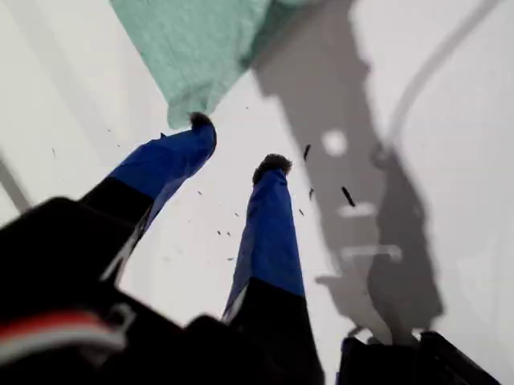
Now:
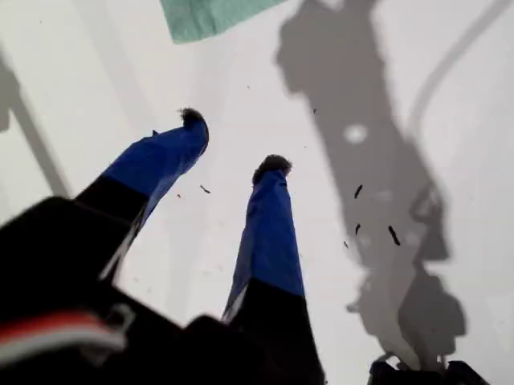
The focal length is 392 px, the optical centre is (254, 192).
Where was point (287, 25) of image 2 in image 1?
out of view
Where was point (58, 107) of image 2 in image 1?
out of view
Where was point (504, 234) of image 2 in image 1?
[467, 187]
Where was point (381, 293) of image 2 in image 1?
[347, 265]
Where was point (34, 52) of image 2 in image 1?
out of view
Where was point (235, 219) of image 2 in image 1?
[190, 198]
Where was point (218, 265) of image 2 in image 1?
[180, 250]
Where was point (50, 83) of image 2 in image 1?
out of view
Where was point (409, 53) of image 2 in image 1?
out of view
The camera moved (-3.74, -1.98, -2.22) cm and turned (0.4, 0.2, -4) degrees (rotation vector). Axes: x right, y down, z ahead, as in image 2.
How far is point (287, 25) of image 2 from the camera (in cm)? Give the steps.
Same point in image 1: out of view, so can't triangulate
Depth ~ 26.4 cm
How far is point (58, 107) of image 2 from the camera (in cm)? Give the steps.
Same point in image 1: out of view, so can't triangulate
Depth ~ 38.1 cm
